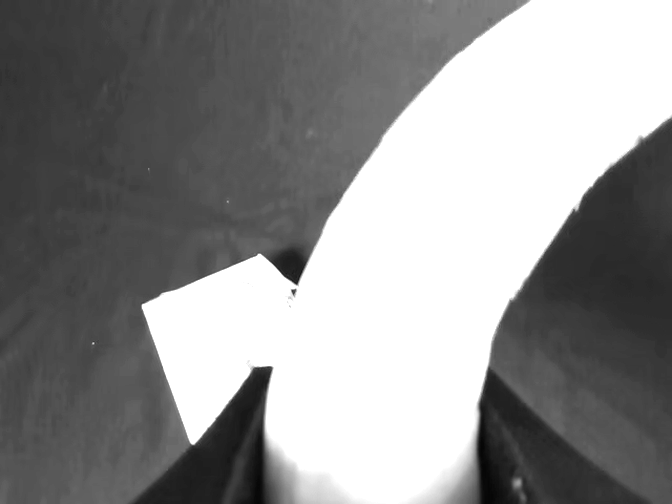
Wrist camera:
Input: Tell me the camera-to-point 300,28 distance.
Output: Roughly 373 millimetres.
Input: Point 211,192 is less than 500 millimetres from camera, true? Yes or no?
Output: Yes.
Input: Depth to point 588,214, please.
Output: Roughly 334 millimetres.
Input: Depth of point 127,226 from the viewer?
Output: Roughly 351 millimetres.
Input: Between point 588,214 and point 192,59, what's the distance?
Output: Roughly 236 millimetres.
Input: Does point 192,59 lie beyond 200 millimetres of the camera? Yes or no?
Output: Yes.
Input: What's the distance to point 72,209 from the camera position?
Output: Roughly 356 millimetres.
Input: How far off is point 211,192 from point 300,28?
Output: Roughly 110 millimetres.
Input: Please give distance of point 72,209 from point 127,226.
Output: Roughly 33 millimetres.
